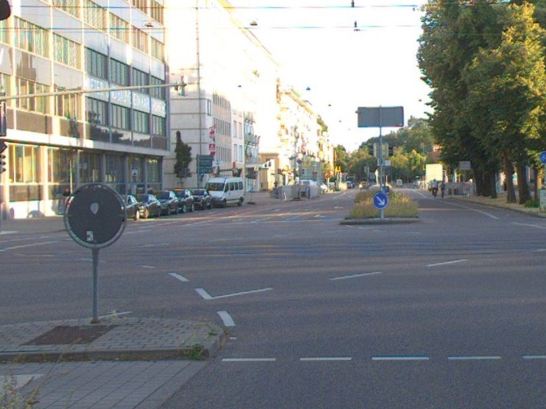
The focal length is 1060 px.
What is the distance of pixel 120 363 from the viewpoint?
9811 mm

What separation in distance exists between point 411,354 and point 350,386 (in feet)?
5.68

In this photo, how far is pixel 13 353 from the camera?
10.2m

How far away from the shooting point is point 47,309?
14754 millimetres

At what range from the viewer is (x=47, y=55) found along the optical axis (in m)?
68.0

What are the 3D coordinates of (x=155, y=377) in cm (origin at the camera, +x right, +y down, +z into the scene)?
(-96, 135, 898)

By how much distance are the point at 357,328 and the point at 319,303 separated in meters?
2.37

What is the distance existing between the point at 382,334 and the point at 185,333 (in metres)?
2.07

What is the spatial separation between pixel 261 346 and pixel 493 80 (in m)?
50.2

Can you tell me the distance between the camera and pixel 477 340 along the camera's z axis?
426 inches

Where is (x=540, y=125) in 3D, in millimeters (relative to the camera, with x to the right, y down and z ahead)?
(15118, -4287, 59062)

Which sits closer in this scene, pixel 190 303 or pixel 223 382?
pixel 223 382

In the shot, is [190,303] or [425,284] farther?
[425,284]

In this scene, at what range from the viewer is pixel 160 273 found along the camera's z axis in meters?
19.3

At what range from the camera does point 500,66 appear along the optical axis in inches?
2320

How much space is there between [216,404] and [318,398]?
788mm

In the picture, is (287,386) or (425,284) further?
(425,284)

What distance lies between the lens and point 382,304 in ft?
46.0

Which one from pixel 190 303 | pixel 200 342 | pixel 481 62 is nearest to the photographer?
pixel 200 342

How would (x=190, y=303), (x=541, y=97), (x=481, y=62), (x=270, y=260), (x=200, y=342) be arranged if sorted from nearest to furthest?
1. (x=200, y=342)
2. (x=190, y=303)
3. (x=270, y=260)
4. (x=541, y=97)
5. (x=481, y=62)

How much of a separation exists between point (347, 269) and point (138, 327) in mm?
8121

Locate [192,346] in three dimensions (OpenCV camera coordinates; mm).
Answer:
(-729, 1247, 10046)

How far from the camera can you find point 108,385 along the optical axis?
8.76m
